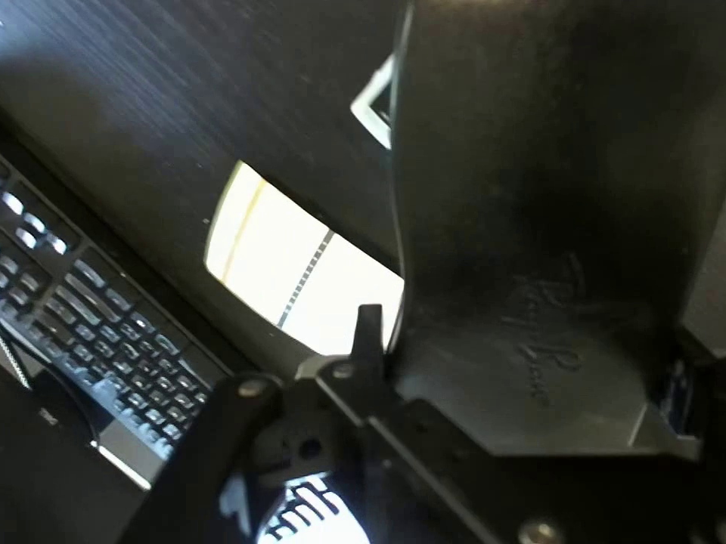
the spot at [713, 315] depth beyond the black spectacle case at [570, 190]: 150 mm
the spot at [541, 297] depth value: 127 mm
depth at the spot at [93, 430]: 485 mm
depth to the spot at [72, 301]: 440 mm
camera depth of the spot at [427, 267]: 129 mm
the spot at [380, 63] camera distance: 266 mm
the spot at [255, 90] z distance from camera: 304 mm
